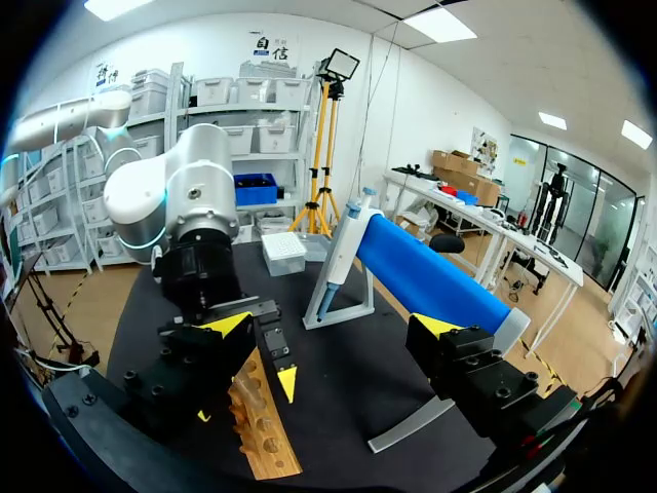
Prompt: Measure how much further back point [458, 89] is relative to point [435, 297]. [metres] Digits only.
Response: 2.36

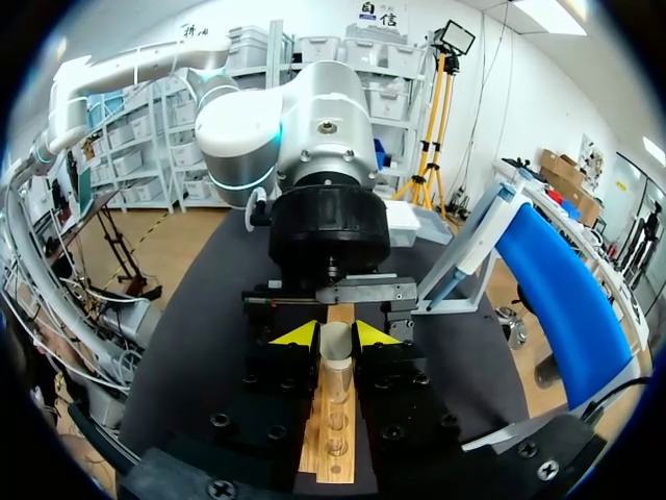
Prompt: Measure how much further back point [392, 142] is relative to point [263, 97]. [metres] Digits only.
Response: 1.86

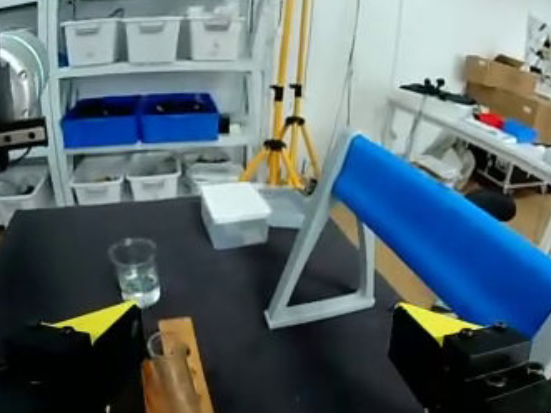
Prompt: Measure how much further back point [456, 22] is relative to point [383, 172]. [metres] Digits only.
Response: 2.30

